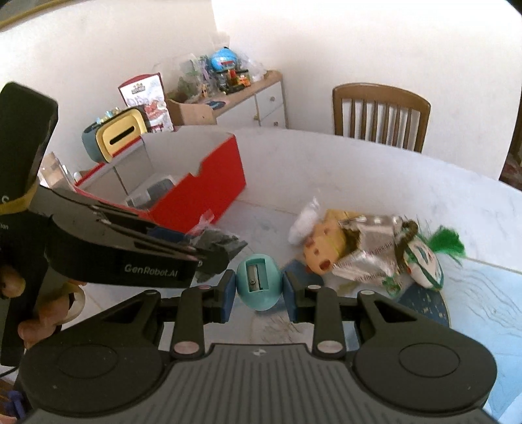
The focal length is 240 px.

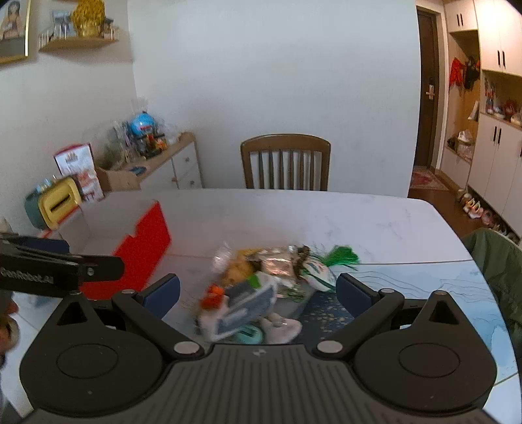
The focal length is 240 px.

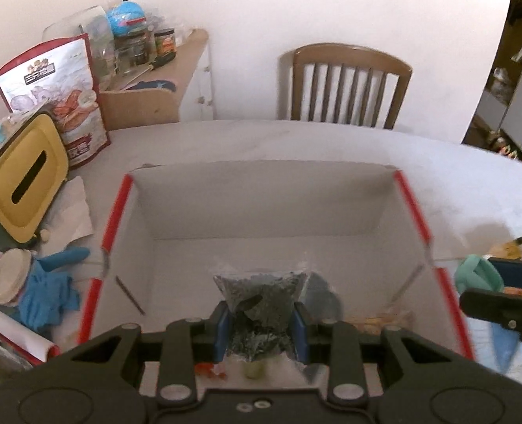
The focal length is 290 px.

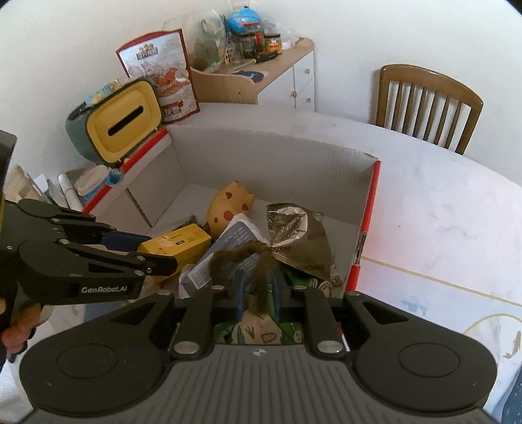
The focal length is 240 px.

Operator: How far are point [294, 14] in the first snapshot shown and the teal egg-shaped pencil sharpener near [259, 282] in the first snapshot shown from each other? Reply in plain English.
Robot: Around 48.8 inches, point to point.
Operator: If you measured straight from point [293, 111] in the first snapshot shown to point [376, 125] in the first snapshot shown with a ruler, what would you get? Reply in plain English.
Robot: Best guess: 18.3 inches.
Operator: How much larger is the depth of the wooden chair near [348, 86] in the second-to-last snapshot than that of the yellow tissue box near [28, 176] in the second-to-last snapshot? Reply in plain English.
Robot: Estimated 28.1 inches.
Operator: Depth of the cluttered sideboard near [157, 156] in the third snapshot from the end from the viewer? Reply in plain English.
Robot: Its depth is about 41.9 inches.
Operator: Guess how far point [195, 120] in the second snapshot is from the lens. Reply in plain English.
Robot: Approximately 49.7 inches.
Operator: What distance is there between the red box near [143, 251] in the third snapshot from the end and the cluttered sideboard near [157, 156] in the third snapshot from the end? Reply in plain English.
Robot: Just about 30.6 inches.
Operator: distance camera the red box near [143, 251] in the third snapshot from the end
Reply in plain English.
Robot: About 16.7 inches from the camera.
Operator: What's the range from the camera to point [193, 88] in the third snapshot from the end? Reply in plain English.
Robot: It's 45.9 inches away.
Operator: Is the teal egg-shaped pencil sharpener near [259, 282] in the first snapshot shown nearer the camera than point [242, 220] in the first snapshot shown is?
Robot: yes
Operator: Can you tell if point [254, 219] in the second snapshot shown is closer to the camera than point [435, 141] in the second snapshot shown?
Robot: yes
